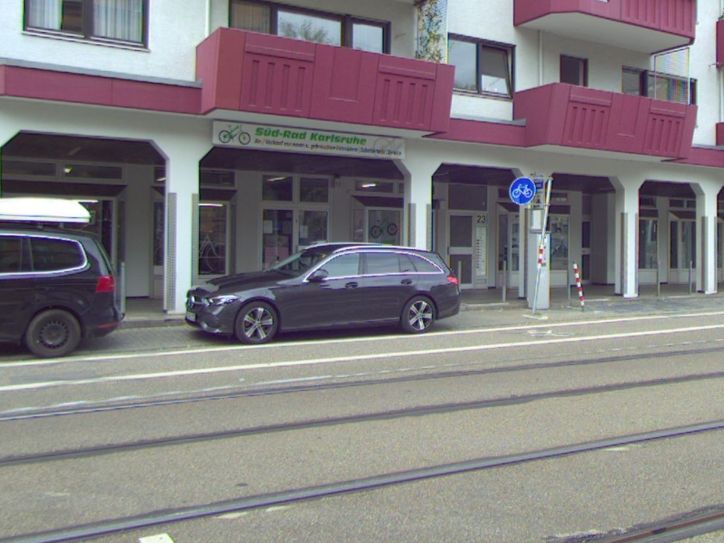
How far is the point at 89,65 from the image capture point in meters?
12.7

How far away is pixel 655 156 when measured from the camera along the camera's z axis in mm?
19770

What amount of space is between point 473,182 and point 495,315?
8.10 meters

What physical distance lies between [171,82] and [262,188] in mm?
10109

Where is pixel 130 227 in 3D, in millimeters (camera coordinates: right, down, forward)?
(-5095, -955, 17576)

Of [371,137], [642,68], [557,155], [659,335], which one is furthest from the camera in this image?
[642,68]

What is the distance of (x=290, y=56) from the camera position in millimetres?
13359

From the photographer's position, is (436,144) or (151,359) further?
(436,144)

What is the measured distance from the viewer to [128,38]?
13.6 meters

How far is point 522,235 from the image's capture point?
17680 mm

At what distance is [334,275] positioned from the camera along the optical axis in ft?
40.9

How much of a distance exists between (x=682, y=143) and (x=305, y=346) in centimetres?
1218

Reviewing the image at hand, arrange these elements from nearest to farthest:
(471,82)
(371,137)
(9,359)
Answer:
(9,359)
(371,137)
(471,82)

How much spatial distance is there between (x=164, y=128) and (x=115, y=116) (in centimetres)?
81

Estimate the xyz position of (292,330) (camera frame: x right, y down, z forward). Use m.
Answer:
(-1.11, 0.91, 12.85)

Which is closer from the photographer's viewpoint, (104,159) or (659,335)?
(659,335)

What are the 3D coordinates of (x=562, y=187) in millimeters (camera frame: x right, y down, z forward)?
(6277, -2494, 23415)

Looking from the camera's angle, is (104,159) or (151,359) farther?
(104,159)

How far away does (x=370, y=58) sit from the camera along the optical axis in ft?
46.4

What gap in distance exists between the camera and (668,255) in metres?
25.7

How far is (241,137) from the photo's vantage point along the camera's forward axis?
14.4 m

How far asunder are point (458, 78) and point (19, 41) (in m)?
11.1

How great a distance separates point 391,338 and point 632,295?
978 cm
